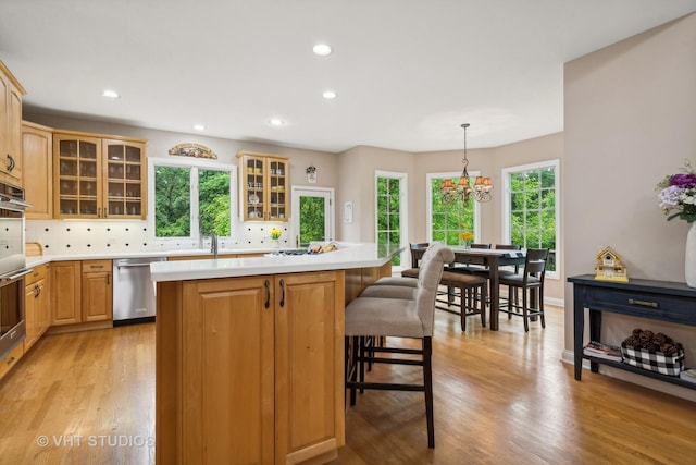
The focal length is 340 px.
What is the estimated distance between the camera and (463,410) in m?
2.18

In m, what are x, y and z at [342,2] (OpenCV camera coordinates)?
(-0.04, -1.46, 2.19)

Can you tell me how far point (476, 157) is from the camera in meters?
6.05

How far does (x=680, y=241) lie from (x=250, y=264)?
288cm

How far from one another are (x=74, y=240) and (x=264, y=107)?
2965 mm

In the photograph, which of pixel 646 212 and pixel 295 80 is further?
pixel 295 80

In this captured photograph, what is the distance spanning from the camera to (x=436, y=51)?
279 cm

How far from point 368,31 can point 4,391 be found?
3.69 m

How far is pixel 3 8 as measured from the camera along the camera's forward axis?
2.21 meters

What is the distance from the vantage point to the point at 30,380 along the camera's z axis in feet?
8.73

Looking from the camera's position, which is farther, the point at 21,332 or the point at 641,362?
the point at 21,332

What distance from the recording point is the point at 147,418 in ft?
6.97

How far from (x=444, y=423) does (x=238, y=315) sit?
142 cm

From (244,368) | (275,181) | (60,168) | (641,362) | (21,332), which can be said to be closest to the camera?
(244,368)

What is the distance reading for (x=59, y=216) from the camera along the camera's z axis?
410cm

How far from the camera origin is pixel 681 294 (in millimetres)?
2133

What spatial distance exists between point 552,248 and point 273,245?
4.37 metres

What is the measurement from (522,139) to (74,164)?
6292 millimetres

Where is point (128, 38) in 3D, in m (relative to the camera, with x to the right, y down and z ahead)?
(-1.63, -1.44, 2.57)

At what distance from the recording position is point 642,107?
2.55 meters

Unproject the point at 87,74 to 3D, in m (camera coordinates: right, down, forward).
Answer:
(-2.37, -1.44, 3.14)

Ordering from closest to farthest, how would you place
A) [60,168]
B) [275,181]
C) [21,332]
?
1. [21,332]
2. [60,168]
3. [275,181]

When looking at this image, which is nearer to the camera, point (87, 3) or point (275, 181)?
point (87, 3)
